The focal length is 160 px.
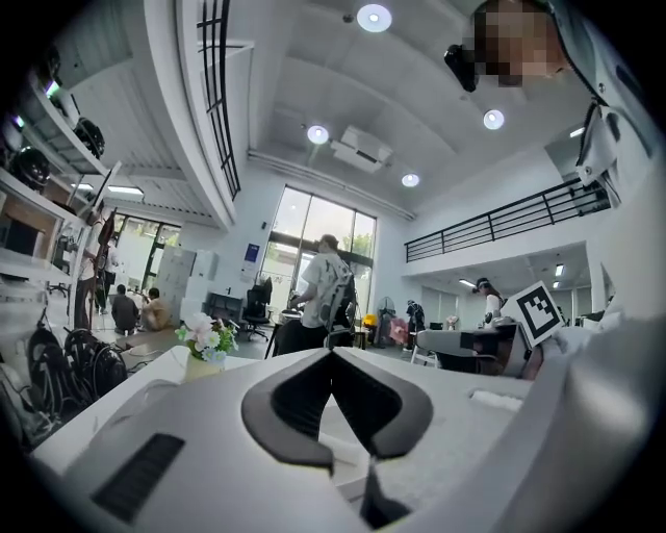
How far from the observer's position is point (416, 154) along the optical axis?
13.043ft

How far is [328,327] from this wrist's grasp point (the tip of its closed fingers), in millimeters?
1183

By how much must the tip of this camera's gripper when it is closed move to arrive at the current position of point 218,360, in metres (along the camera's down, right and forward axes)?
(0.160, -0.270, 0.173)

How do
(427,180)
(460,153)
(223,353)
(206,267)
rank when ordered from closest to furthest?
(223,353), (206,267), (460,153), (427,180)

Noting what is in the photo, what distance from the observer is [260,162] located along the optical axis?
401.2 centimetres

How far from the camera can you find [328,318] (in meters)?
1.224

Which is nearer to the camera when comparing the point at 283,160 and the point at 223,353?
the point at 223,353

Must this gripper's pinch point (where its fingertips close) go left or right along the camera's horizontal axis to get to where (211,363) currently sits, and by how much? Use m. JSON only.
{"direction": "left", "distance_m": 0.309}

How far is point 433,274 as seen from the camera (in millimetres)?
4742

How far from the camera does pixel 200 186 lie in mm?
1837

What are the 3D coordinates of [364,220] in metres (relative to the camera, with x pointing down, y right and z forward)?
(-1.726, 1.167, 5.477)

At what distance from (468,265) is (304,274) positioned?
4.341m

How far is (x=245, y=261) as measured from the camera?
360.3cm

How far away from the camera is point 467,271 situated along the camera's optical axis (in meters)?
4.055

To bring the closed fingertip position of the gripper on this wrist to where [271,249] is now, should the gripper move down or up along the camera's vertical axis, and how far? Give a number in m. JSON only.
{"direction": "up", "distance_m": 0.556}

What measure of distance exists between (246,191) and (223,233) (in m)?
1.396

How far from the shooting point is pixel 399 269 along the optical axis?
532.5cm

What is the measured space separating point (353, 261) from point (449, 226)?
322.6cm

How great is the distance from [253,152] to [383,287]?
18.795 ft

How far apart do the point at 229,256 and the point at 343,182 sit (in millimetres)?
3934

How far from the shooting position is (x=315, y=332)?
1.277m

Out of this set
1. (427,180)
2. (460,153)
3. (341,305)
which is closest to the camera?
(341,305)

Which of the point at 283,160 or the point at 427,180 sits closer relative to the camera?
the point at 283,160

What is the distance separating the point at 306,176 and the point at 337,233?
2040mm

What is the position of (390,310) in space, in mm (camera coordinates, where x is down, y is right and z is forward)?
(1253, 1704, 4354)

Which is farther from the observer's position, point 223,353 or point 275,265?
point 275,265

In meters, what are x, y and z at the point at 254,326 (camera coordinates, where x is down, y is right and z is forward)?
(1.200, -1.595, 2.927)
